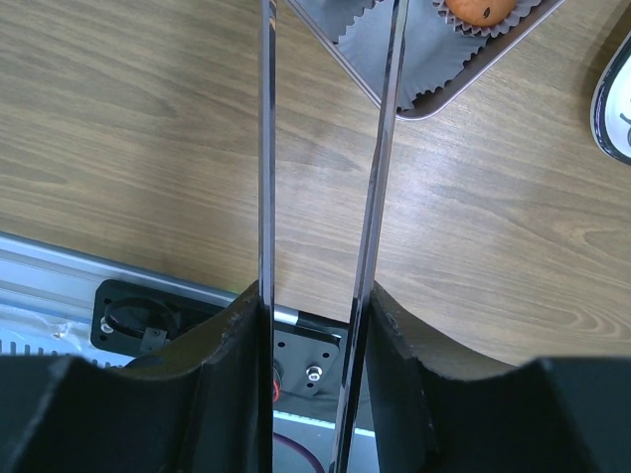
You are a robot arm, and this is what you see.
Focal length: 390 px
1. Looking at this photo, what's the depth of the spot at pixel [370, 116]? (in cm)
24.8
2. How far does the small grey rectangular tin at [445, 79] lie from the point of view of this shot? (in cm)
20.0
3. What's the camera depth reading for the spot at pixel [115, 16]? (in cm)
21.7
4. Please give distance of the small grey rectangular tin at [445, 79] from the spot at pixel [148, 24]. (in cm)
16.7
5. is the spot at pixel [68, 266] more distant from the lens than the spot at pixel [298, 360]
no
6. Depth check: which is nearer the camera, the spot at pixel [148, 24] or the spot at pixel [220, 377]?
spot at pixel [220, 377]
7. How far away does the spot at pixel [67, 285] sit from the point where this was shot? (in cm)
30.3
